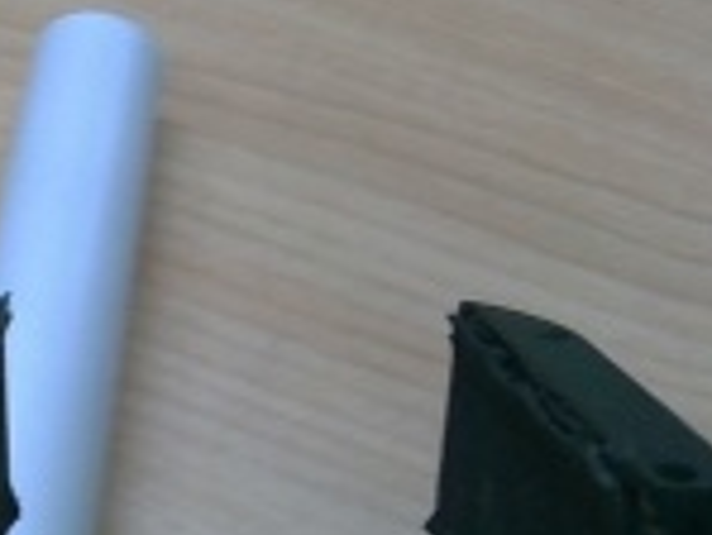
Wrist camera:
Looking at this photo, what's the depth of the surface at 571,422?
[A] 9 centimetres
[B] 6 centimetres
[A] 9 centimetres

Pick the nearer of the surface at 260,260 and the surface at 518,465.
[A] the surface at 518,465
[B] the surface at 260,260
[A] the surface at 518,465

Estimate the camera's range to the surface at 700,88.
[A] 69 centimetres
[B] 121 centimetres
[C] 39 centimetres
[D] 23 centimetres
[D] 23 centimetres

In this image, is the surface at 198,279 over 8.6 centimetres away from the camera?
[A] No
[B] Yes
[B] Yes

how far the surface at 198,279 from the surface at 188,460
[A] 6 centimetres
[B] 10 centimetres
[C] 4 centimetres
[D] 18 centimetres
[C] 4 centimetres

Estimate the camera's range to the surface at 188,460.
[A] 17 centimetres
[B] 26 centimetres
[A] 17 centimetres

